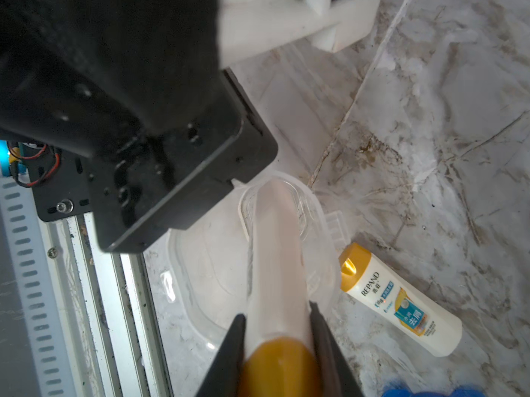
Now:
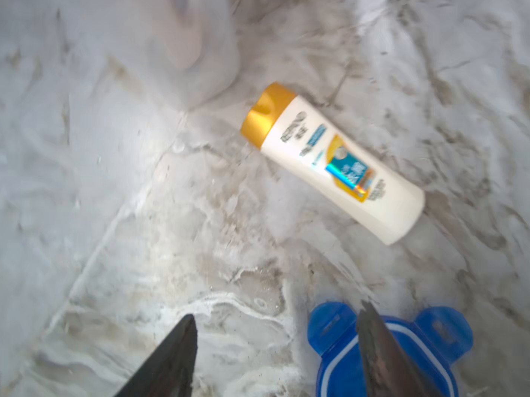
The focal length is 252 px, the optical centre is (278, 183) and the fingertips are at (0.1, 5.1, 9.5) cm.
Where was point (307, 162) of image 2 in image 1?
[381, 309]
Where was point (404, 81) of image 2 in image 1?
[448, 228]
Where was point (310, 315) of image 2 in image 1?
[380, 394]
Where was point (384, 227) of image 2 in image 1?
[435, 350]
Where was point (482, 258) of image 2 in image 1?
[500, 354]
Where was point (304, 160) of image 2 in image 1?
[379, 308]
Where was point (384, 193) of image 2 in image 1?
[434, 331]
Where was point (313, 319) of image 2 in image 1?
out of view
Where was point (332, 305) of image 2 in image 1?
[396, 390]
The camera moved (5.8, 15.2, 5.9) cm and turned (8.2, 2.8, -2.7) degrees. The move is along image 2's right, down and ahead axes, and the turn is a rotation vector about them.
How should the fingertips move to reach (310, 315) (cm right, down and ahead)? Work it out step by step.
In image 1: (380, 394)
Lens distortion: small, but non-square pixels can throw off triangulation
Depth: about 16.7 cm
Right of the camera: about 2.1 cm
Down from the camera: about 8.2 cm
Offset = (right, down, depth) - fingertips = (2.1, 8.2, 16.7) - (0.1, 5.1, 9.5) = (2.0, 3.1, 7.2) cm
Between the fingers? no
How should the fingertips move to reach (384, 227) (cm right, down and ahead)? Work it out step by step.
In image 1: (435, 350)
Lens distortion: small, but non-square pixels can throw off triangulation
Depth: about 15.1 cm
Right of the camera: about 6.4 cm
Down from the camera: about 2.4 cm
Offset = (right, down, depth) - fingertips = (6.4, 2.4, 15.1) - (0.1, 5.1, 9.5) = (6.3, -2.7, 5.6) cm
Between the fingers? no
